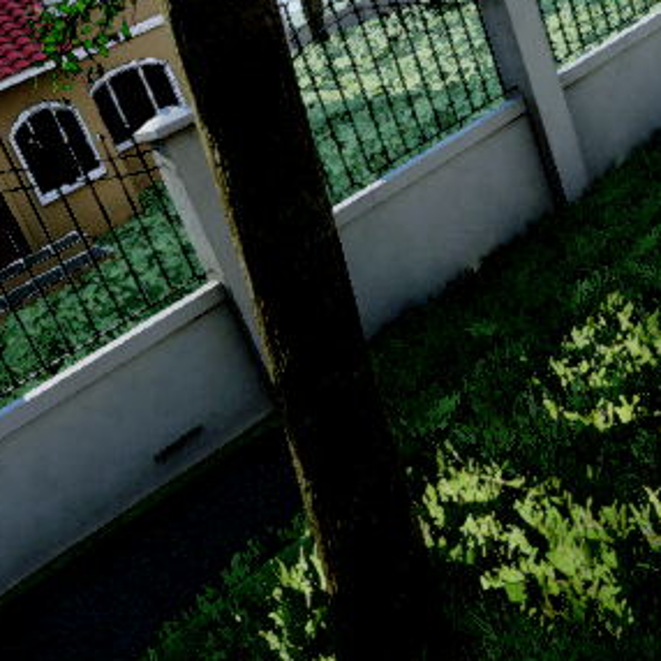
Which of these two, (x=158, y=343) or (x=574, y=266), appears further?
(x=574, y=266)

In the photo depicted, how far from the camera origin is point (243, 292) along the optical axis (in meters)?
5.77

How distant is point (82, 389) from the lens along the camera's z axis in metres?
5.26

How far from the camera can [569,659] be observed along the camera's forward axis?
3573 mm

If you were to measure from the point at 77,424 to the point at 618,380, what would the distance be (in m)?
3.57

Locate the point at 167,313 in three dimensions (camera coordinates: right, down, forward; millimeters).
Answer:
(-1265, -153, 5564)

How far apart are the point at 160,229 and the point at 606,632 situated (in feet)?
31.2

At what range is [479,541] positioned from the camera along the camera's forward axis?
4289 mm

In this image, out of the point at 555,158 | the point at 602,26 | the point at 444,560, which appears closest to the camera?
the point at 444,560

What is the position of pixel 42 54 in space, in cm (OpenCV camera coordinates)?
(-502, -483, 1175)

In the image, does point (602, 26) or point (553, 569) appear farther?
point (602, 26)

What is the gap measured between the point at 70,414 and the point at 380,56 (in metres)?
17.3

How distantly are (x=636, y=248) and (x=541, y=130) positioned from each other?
5.87 feet

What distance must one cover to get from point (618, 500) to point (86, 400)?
3.39 m

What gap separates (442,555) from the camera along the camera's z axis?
4.41 m

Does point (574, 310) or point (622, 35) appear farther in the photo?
point (622, 35)

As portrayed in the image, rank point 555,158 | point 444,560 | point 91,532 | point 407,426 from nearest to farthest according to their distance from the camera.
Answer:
point 444,560 → point 407,426 → point 91,532 → point 555,158

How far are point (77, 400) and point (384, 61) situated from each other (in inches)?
638

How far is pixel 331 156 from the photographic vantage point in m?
12.0

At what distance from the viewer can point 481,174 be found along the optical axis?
284 inches

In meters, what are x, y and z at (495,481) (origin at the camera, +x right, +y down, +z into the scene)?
(0.87, 0.79, 4.49)

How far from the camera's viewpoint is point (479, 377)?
5.50 metres

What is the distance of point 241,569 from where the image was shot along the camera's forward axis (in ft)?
15.1
